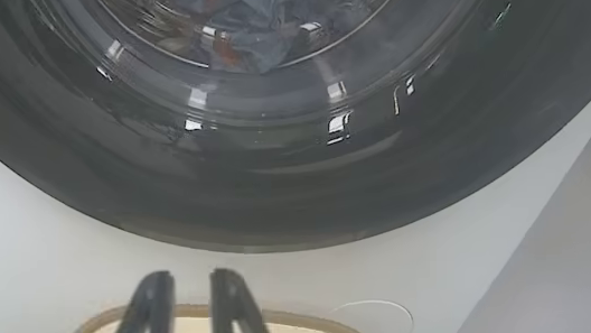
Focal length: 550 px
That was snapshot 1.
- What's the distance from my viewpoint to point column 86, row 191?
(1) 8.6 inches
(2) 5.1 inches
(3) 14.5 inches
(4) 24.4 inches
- 3
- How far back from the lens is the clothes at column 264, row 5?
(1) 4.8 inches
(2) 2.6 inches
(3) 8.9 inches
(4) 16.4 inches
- 4
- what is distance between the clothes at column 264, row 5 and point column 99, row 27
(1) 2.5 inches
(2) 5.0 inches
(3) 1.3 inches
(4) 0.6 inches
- 2
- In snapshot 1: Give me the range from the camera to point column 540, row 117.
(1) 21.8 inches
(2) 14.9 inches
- 2
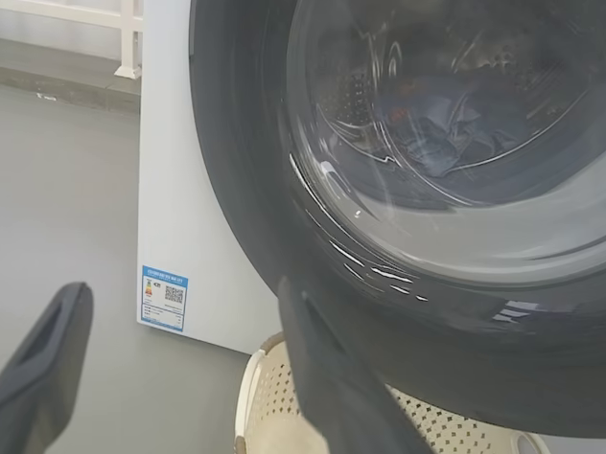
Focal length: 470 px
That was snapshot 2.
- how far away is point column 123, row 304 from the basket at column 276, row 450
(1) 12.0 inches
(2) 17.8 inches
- 1
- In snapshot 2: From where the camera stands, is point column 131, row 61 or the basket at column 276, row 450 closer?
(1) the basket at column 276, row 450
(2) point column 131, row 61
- 1
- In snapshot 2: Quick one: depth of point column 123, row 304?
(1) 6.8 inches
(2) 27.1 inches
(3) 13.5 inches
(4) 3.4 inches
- 2
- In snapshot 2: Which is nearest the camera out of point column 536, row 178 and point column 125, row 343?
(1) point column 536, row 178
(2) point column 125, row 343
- 1
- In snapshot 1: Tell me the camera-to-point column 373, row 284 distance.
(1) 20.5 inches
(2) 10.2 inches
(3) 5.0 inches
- 1
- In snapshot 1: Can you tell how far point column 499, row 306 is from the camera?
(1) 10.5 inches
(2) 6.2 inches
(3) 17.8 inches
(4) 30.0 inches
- 4
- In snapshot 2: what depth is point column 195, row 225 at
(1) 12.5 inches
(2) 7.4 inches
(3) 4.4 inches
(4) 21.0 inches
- 4
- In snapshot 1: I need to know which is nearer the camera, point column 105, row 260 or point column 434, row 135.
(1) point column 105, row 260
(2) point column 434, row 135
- 2
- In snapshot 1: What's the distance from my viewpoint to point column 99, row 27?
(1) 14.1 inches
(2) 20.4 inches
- 1
